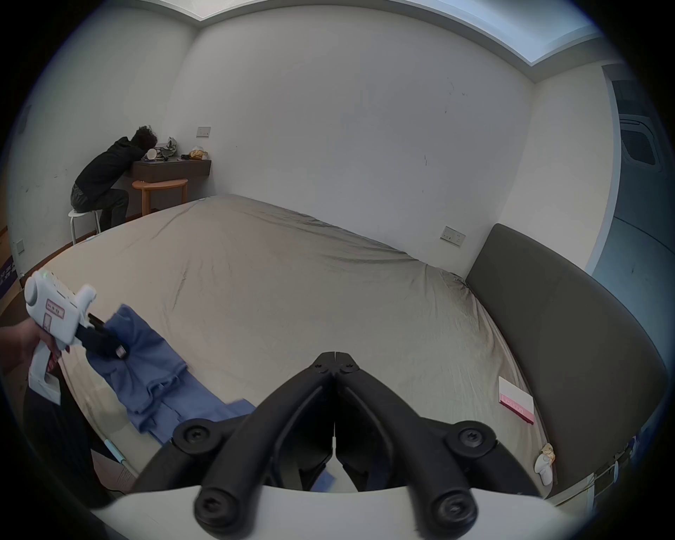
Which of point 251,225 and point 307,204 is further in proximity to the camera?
point 307,204

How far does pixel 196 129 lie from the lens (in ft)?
3.920

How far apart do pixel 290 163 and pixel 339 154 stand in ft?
1.141

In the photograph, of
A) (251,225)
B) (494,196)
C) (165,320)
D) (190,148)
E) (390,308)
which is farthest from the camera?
(190,148)

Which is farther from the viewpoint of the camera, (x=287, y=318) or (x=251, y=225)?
(x=251, y=225)

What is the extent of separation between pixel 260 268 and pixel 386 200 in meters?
0.942

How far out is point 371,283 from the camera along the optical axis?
2.750 ft

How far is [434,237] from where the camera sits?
1286mm

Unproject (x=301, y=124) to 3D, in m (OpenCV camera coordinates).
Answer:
(-0.244, -0.987, 1.109)

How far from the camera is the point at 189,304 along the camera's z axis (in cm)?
43.6

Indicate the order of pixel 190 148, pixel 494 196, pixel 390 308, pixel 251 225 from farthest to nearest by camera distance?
1. pixel 190 148
2. pixel 494 196
3. pixel 251 225
4. pixel 390 308

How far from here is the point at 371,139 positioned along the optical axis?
1090 millimetres

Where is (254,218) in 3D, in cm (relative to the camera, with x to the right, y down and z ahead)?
(-48.7, -30.2, 107.2)

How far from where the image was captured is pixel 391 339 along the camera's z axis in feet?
1.886

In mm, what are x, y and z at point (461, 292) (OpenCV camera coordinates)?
(774, 139, 1087)

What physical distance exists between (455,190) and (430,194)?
18.1 cm

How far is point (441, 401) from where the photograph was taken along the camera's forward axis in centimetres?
40.9

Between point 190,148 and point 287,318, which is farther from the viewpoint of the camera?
point 190,148

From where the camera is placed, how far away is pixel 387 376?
1.481 feet

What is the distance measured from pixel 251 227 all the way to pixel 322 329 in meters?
0.689

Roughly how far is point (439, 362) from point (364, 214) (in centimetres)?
103.7

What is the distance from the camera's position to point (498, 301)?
87.7 centimetres

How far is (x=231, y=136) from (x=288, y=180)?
65.3 cm
